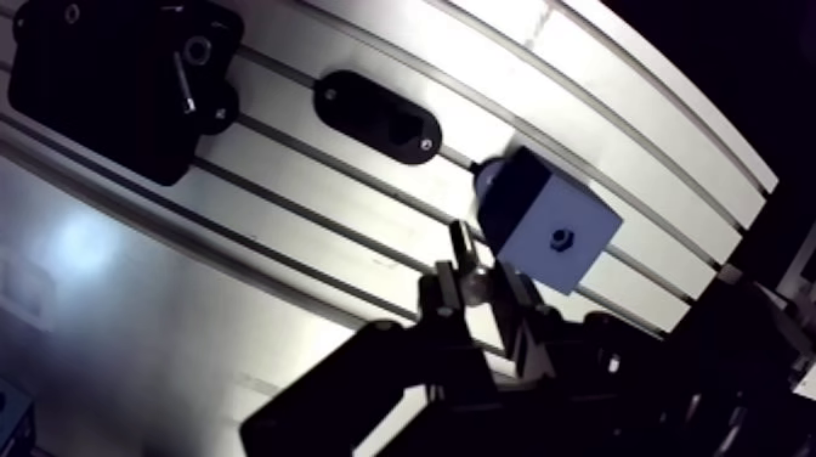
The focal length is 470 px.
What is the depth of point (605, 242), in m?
0.321
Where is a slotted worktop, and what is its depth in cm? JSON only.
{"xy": [304, 231], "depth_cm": 39.0}
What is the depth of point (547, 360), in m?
0.108
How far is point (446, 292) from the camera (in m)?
0.152
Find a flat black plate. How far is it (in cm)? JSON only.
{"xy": [103, 91], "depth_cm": 31.6}
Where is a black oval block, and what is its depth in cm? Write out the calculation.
Position in the image: (377, 116)
Opposite edges: (315, 85), (439, 149)
Span in the image = √((439 − 315)² + (149 − 85)²) = 140 px
Real span ≈ 10.5 cm
Depth = focal length × real span / span in the image = 470 × 10.5 / 140 = 35.2 cm
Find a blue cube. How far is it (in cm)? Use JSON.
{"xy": [553, 226], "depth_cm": 31.6}
